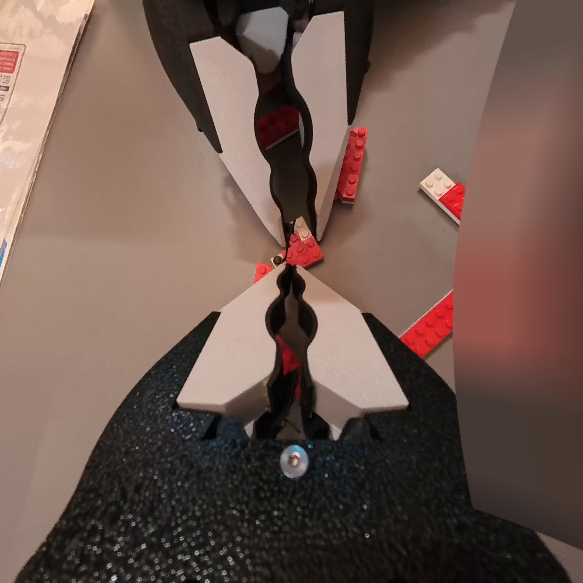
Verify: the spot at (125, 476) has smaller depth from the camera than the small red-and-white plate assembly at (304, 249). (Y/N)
Y
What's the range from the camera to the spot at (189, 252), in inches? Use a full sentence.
The z-distance from the camera to the spot at (189, 252) is 6.9 inches.
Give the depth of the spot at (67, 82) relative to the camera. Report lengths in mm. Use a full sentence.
The distance between the lens and the spot at (67, 82) is 209 millimetres.
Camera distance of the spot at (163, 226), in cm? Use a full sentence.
The distance between the lens and the spot at (163, 226) is 18.1 centimetres.
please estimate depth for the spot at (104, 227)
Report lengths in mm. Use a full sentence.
The spot at (104, 227) has a depth from the camera of 185 millimetres.
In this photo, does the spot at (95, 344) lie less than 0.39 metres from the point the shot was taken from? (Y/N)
Y
